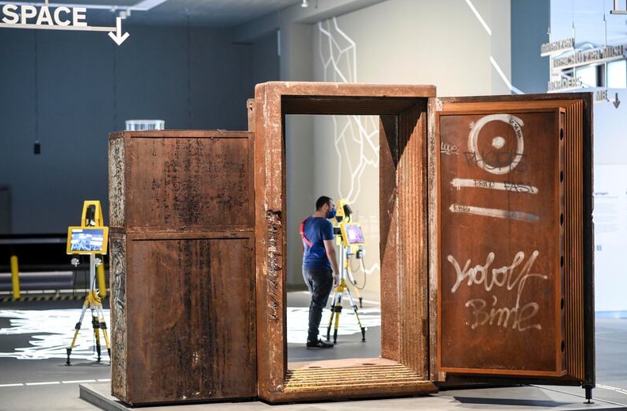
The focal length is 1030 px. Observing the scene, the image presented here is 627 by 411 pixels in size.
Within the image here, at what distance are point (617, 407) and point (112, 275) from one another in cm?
376

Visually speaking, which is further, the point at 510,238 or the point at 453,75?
the point at 453,75

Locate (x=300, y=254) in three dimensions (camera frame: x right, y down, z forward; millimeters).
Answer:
(-246, 953, 20078)

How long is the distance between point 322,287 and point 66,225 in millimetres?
12788

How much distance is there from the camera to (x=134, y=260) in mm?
7318

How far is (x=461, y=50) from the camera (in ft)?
48.1

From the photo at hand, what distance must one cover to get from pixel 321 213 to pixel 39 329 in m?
4.52

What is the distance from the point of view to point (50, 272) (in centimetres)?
1991

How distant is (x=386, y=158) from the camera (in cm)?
814

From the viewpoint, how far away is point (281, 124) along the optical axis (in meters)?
7.30

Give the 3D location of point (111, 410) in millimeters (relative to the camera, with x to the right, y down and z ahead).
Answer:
(-1485, 1509, 7607)

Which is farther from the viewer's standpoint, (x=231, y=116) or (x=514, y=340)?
(x=231, y=116)

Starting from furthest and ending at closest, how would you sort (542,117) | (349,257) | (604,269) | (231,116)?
(231,116) > (349,257) > (604,269) > (542,117)

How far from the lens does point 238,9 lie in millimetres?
20299

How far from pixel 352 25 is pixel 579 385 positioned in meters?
11.7

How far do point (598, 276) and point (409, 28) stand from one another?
198 inches

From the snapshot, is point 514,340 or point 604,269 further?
point 604,269

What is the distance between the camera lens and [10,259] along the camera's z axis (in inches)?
762

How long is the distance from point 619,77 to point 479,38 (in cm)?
610

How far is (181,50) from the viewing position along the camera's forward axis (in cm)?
2249

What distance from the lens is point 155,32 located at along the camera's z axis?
876 inches

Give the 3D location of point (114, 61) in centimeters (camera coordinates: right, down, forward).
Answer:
(-425, -308, 2213)

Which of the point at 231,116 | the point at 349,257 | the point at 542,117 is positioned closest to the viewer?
the point at 542,117
